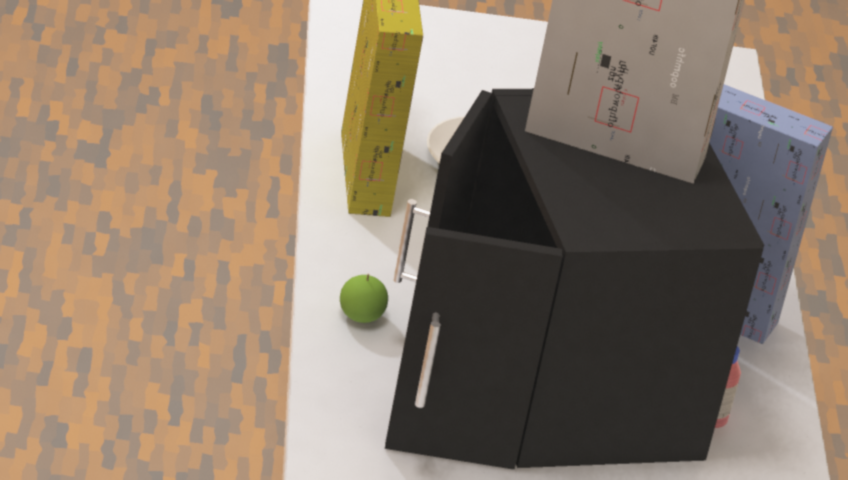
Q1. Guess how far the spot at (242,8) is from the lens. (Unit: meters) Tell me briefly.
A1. Roughly 6.05 m.

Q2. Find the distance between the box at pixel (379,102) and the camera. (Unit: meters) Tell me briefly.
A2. Looks like 3.86 m.

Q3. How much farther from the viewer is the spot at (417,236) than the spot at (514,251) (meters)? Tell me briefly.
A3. 0.54 m, approximately.

